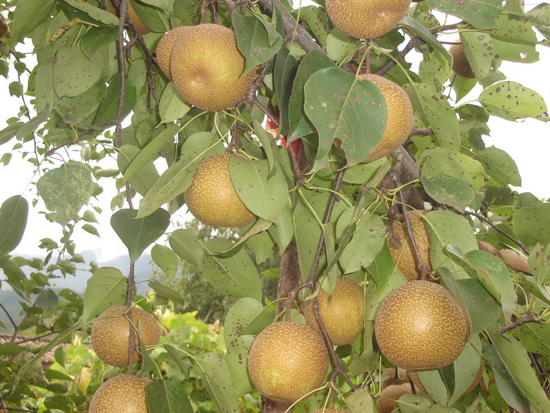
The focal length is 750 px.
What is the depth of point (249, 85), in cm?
76.5
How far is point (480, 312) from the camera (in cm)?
66.2
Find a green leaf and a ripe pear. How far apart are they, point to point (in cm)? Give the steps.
Green leaf: at (344, 114), depth ≈ 65.5 cm
Ripe pear: at (421, 326), depth ≈ 69.9 cm
Offset across the image ≈ 20.7 cm
Depth offset = 69.9 − 65.5 = 4.4 cm
Total distance = √(offset across the image² + depth offset²) = √(20.7² + 4.4²) = 21.2 cm
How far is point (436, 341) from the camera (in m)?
0.69
